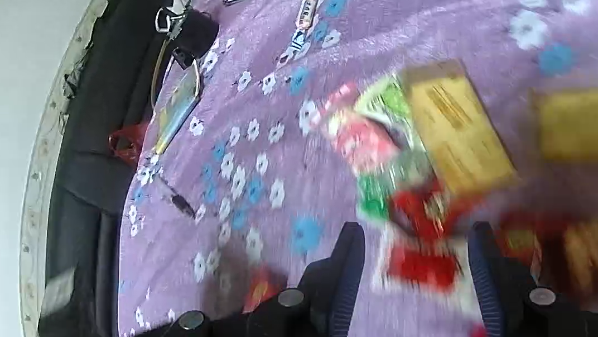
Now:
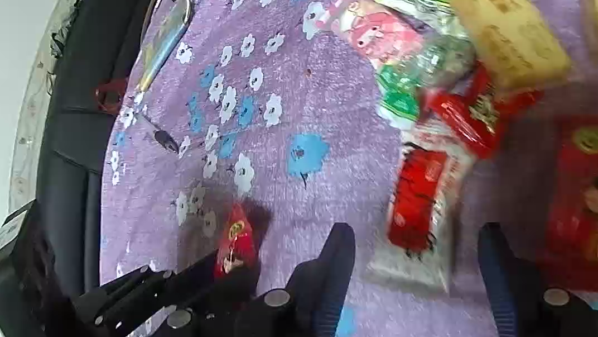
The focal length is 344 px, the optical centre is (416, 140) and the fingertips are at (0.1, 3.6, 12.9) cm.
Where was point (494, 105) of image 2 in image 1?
[444, 208]
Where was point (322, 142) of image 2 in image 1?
[318, 226]
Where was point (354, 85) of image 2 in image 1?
[341, 182]
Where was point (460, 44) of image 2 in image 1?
[420, 159]
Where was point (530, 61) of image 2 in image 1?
[474, 173]
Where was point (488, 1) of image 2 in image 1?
[445, 119]
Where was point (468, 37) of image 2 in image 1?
[426, 152]
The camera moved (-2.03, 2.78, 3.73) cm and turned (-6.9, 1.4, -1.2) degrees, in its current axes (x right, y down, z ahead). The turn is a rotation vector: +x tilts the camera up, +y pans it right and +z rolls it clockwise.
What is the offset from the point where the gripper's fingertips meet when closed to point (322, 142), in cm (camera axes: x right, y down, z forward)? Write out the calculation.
In image 1: (318, 226)
Lens distortion: too large to triangulate
Estimated depth ≈ 17.9 cm
Right of the camera = (x − centre x) × depth / focal length = (322 − 416) × 17.9 / 344 = -4.9 cm
Down from the camera = (y − centre y) × depth / focal length = (142 − 140) × 17.9 / 344 = 0.1 cm
From the fingertips = (right, down, depth) − fingertips = (-4.9, 0.1, 17.9) − (0.1, 3.6, 12.9) = (-5.0, -3.5, 5.0) cm
Would the fingertips close on that exact spot? no
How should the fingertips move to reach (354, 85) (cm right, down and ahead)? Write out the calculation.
In image 1: (341, 182)
Lens distortion: small
Corrected for the turn = (341, 182) rotated by (6.9, -1.4, 1.2) degrees = (332, 139)
Disparity in y = 139 − 85 = 54 px
Pixels from centre = 139 − 140 = -1 px
Depth = (focal length × move down − pixels from centre × move ahead) / disparity = (344 × 2.78 − (-1) × 3.73) / 54 = (956.32 − (-3.73)) / 54 = 960.05 / 54 = 17.8 cm
Right of the camera = (x − centre x) × depth / focal length = (354 − 416) × 17.8 / 344 = -3.2 cm
Down from the camera = (y − centre y) × depth / focal length = (85 − 140) × 17.8 / 344 = -2.8 cm
From the fingertips = (right, down, depth) − fingertips = (-3.2, -2.8, 17.8) − (0.1, 3.6, 12.9) = (-3.3, -6.4, 4.9) cm
Would the fingertips close on that exact spot? no
